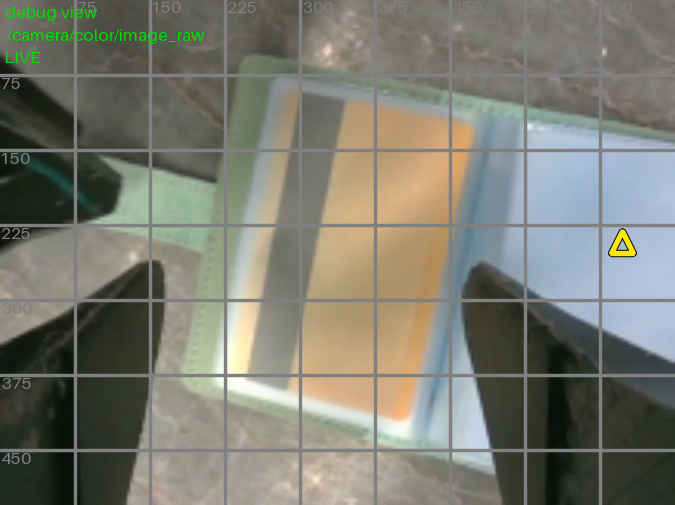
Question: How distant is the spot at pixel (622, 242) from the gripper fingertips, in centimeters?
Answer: 8.3 centimetres.

